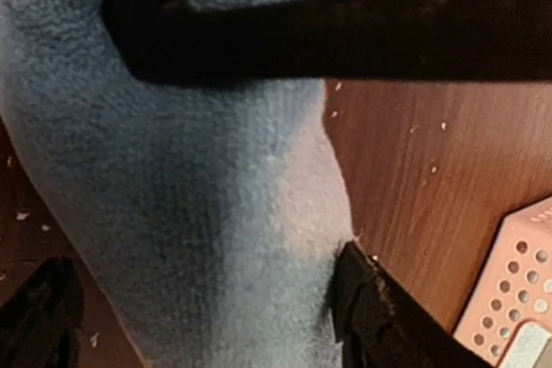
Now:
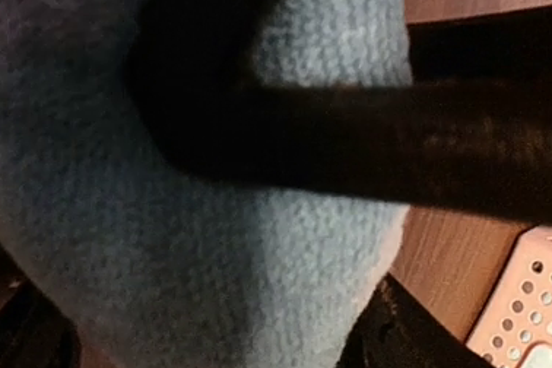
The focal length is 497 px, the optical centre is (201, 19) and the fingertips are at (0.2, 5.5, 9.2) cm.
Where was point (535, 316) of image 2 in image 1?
[522, 294]
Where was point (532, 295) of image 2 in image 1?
[518, 275]
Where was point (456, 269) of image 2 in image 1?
[436, 243]
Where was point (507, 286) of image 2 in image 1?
[494, 267]
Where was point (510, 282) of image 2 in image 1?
[496, 263]
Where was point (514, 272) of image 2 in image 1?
[500, 253]
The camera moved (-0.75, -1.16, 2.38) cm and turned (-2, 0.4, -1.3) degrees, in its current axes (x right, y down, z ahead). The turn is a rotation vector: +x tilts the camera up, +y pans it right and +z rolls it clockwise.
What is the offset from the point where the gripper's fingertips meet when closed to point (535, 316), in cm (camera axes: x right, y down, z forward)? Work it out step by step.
Same point in image 1: (522, 294)
Lens distortion: too large to triangulate
Estimated depth ≈ 21.6 cm
Right of the camera ≈ 20.4 cm
Down from the camera ≈ 18.1 cm
From the fingertips = (right, down, depth) − fingertips = (20.4, 18.1, 21.6) − (0.2, 5.5, 9.2) = (20.2, 12.6, 12.4) cm
Is that point where the fingertips would close? no
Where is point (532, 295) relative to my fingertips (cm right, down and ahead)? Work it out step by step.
Same point in image 1: (518, 275)
Lens distortion: too large to triangulate
Estimated depth ≈ 22.3 cm
Right of the camera ≈ 20.3 cm
Down from the camera ≈ 16.9 cm
From the fingertips = (right, down, depth) − fingertips = (20.3, 16.9, 22.3) − (0.2, 5.5, 9.2) = (20.1, 11.4, 13.1) cm
Is that point where the fingertips would close? no
